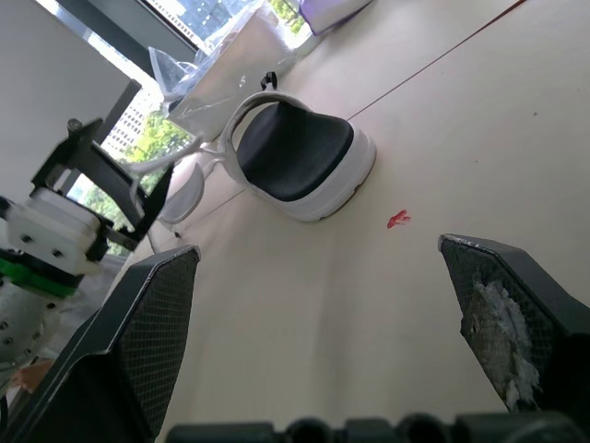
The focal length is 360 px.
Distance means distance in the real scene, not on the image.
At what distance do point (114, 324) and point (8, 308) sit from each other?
0.838 ft

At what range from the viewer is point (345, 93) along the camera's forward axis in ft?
1.113

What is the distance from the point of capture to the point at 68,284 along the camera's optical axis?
0.265 m

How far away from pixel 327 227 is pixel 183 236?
0.294 m

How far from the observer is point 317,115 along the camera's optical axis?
274mm

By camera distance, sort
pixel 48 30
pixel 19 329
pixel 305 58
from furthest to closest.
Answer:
pixel 48 30 → pixel 305 58 → pixel 19 329

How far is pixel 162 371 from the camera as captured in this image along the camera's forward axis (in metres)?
0.073

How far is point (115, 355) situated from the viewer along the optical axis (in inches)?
2.27

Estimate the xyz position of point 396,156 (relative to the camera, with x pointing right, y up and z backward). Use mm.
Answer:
(62, 42, -224)

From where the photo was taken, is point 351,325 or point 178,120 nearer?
point 351,325

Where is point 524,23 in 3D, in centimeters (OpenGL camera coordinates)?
(13.3, 11.7, -20.6)

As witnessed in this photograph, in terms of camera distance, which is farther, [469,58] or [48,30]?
[48,30]

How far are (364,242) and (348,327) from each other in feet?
0.161

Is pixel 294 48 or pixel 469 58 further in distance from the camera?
pixel 294 48

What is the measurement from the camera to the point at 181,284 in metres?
0.090

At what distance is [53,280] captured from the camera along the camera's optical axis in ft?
0.840

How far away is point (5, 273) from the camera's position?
0.243m

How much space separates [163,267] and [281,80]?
543mm

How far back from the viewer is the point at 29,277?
0.247 meters

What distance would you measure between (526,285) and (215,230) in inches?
13.95

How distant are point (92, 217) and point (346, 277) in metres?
0.185

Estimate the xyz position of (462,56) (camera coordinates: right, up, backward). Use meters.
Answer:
(0.108, 0.109, -0.231)

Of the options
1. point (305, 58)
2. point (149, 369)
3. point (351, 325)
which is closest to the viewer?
point (149, 369)
